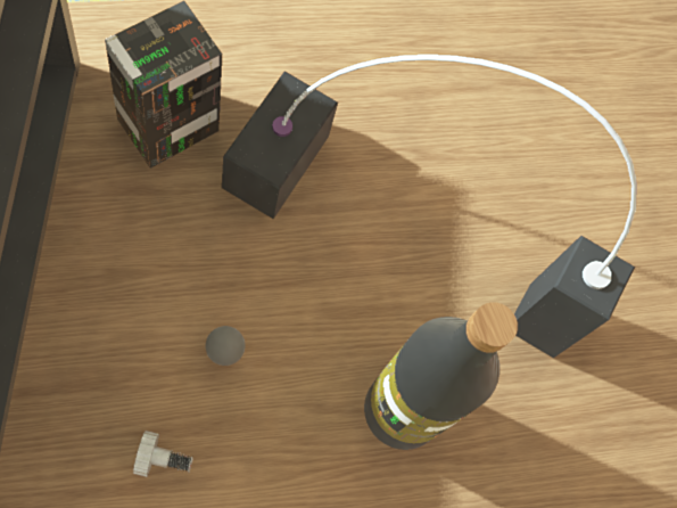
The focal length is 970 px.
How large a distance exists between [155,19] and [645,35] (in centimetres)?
56.8

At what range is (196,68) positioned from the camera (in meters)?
0.84

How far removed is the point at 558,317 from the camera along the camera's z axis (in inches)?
34.43

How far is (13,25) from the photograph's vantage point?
0.82m

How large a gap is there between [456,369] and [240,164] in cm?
31.4

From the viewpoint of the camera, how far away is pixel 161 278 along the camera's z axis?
0.93 meters

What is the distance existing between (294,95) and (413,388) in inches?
13.17

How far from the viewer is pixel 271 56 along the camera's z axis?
102.9 cm

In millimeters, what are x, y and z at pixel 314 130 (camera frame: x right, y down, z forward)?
(-23, -117, 920)

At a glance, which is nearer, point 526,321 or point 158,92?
point 158,92

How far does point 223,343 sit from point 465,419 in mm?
242

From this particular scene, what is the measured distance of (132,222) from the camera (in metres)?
0.95

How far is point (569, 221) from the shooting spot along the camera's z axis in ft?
3.32

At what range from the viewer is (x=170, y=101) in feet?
2.85

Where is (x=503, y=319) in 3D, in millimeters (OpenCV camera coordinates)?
(109, 43, 642)
